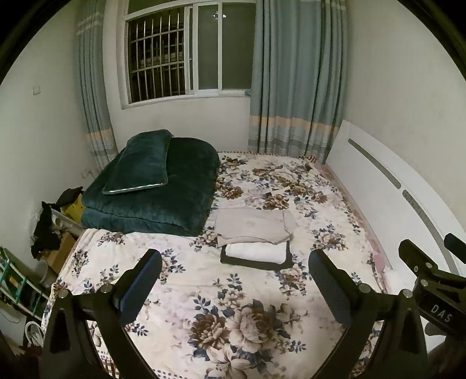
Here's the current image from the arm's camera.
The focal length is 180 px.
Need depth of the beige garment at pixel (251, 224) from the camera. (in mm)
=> About 696 millimetres from the camera.
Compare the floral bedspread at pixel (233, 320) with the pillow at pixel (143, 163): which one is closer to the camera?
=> The floral bedspread is in front.
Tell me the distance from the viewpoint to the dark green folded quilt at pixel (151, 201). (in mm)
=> Maybe 822 millimetres.
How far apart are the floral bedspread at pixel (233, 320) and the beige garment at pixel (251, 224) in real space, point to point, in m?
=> That's roughly 0.381 metres.
